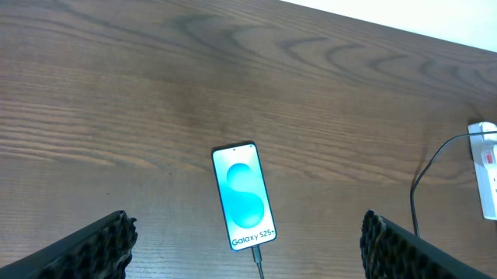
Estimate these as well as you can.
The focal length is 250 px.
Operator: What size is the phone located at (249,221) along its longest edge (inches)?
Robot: 6 inches
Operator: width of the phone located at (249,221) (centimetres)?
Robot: 7 centimetres
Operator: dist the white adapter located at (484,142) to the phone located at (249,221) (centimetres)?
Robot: 53 centimetres
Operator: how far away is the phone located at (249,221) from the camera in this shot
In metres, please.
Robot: 0.39 metres
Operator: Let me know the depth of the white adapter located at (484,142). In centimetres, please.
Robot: 53 centimetres
